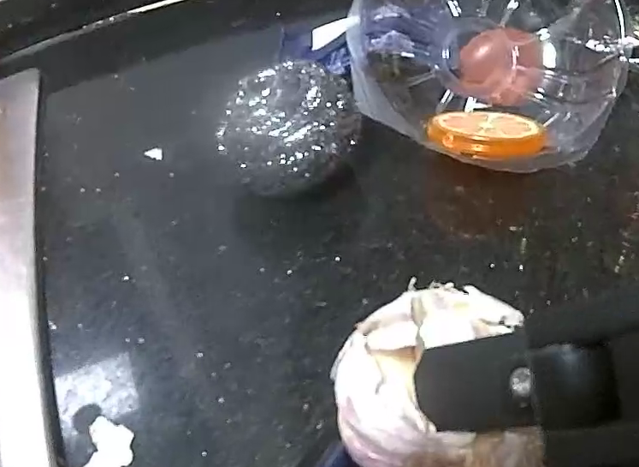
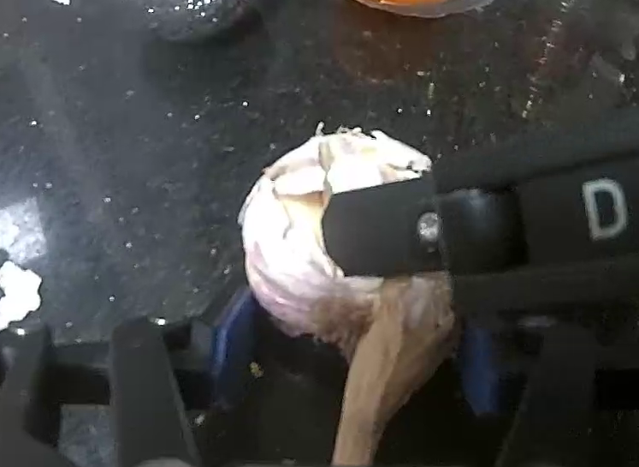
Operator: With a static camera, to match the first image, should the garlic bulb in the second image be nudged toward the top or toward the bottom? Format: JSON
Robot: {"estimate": "toward the bottom"}
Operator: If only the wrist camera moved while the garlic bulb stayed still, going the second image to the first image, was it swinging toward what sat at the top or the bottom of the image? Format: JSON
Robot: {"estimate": "the top"}
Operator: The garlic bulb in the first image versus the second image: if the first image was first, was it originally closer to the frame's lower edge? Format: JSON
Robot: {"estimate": "yes"}
